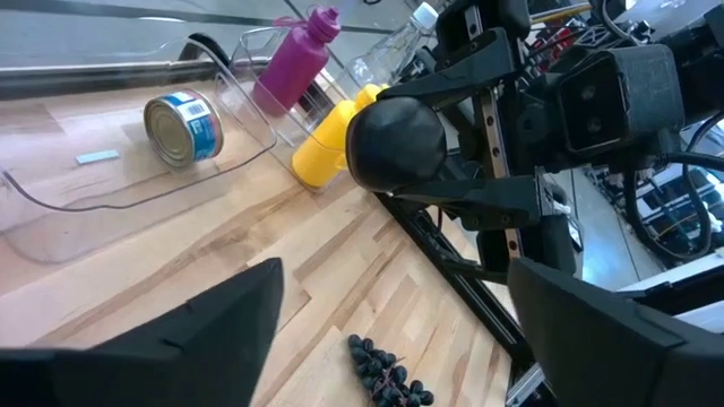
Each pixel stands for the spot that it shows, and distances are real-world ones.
[INFO] Euclidean distance point 266,330 to point 157,271: 33.4cm
[INFO] point 157,271 distance from lens: 36.9cm
[INFO] depth separation point 148,326 to point 266,330: 2.8cm
[INFO] farther item, point 467,306 vs point 566,306: point 467,306
[INFO] which farther point 540,283 vs point 257,104: point 257,104
